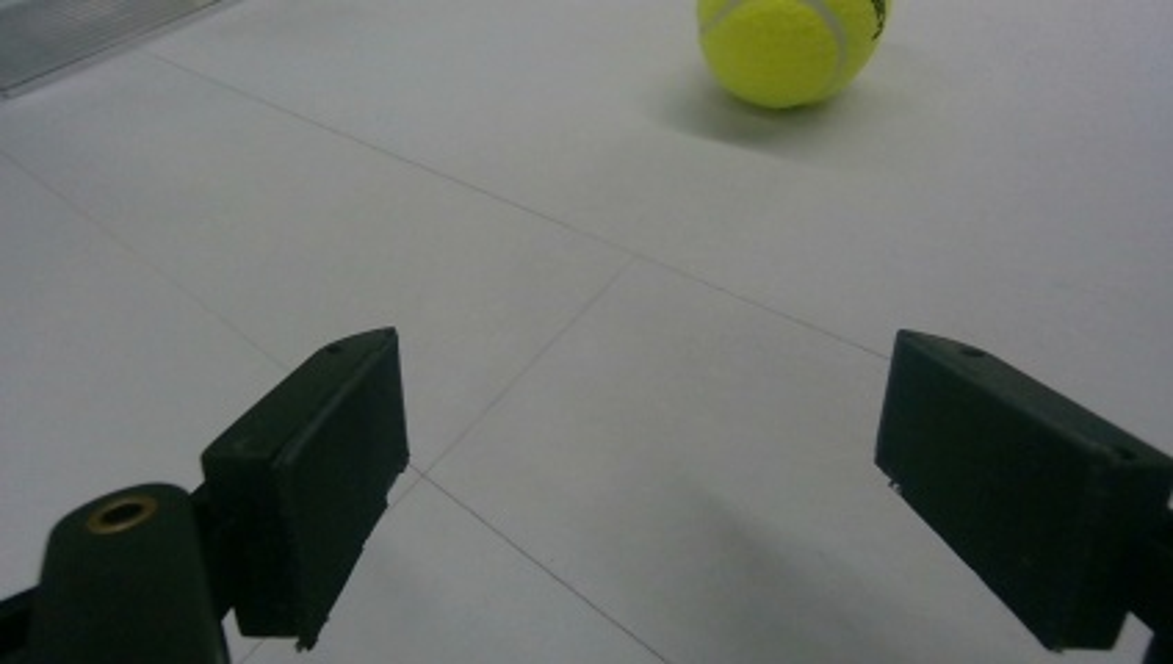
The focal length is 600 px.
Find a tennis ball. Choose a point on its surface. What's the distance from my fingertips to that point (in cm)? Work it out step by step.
Where the fingertips would meet: at (632, 377), depth: about 11.2 cm
Tennis ball: at (787, 48), depth: about 20.0 cm
Ahead = object depth - fingertip depth = 20.0 - 11.2 = 8.8 cm
Right of the fingertips: about 5.9 cm
Down from the fingertips: about -10.4 cm
Total distance = sqrt(ahead^2 + right^2 + down^2) = sqrt(8.8^2 + 5.9^2 + (-10.4)^2) = 14.8 cm
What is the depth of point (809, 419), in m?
0.146
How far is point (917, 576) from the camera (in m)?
0.120
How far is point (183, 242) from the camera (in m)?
0.218
